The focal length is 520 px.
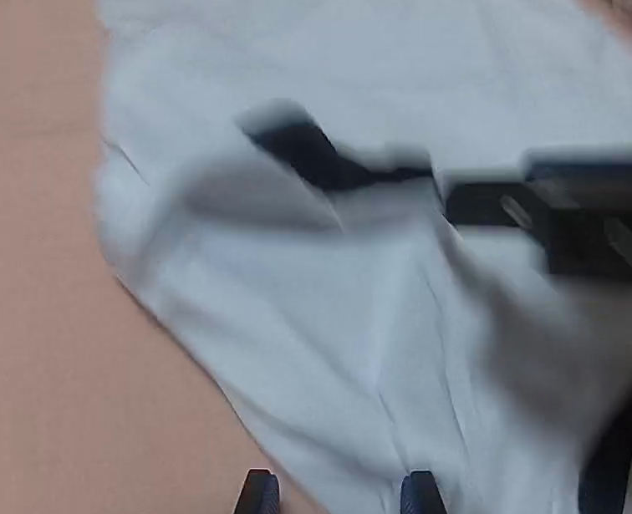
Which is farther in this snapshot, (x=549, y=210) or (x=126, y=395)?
(x=126, y=395)

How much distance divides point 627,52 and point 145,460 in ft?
1.436

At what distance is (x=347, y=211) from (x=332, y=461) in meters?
0.076

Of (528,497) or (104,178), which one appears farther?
(104,178)

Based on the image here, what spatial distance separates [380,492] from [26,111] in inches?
8.28

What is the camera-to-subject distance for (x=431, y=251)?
0.166 metres

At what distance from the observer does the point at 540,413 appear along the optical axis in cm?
14.8

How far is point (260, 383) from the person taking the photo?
0.139 metres

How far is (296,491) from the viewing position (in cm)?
12.8

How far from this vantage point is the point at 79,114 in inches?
7.90

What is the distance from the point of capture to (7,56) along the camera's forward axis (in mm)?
224

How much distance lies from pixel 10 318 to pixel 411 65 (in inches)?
8.58

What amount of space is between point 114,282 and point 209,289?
34 millimetres

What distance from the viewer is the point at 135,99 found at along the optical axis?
0.208 m

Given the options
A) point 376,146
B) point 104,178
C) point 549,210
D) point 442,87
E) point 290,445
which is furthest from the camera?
point 442,87

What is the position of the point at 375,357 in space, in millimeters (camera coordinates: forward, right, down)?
(147, 17, 29)

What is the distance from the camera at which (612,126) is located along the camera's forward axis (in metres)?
0.265

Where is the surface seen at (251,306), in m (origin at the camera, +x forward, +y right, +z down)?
(0.149, -0.019, 0.014)

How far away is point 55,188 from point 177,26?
0.402 feet

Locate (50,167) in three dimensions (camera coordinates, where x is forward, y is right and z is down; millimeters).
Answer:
(182, -103, -39)

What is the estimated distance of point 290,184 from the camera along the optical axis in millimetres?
155

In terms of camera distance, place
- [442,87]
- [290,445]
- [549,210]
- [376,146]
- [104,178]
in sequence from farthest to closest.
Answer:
[442,87] > [376,146] > [104,178] > [290,445] > [549,210]

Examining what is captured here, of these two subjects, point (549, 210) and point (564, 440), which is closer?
point (549, 210)
